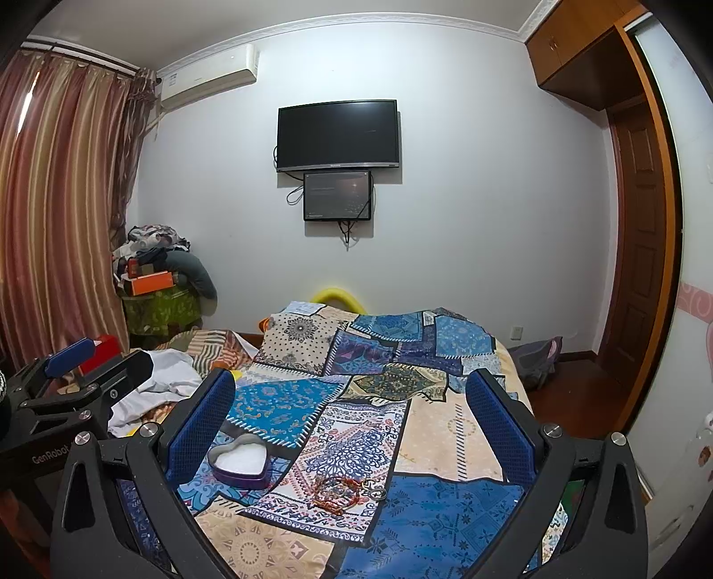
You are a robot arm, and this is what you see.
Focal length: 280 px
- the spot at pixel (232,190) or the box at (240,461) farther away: spot at pixel (232,190)
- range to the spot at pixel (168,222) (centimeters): 174.7
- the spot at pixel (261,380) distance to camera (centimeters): 73.6
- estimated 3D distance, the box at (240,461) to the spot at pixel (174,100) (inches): 95.2
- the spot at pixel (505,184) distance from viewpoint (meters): 1.399
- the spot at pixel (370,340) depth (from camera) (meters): 0.884
